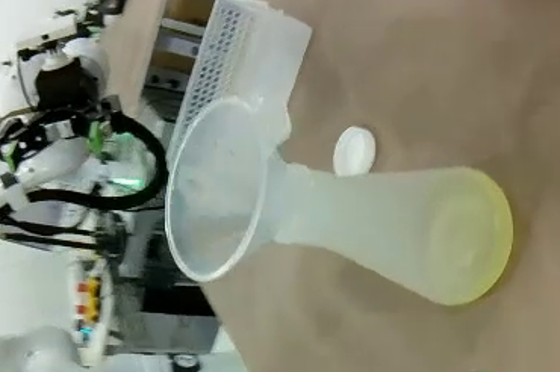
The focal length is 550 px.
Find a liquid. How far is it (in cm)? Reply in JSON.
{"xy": [469, 233], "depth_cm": 35.3}
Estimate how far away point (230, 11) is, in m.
0.778
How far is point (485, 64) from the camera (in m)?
0.408
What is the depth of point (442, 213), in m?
0.345
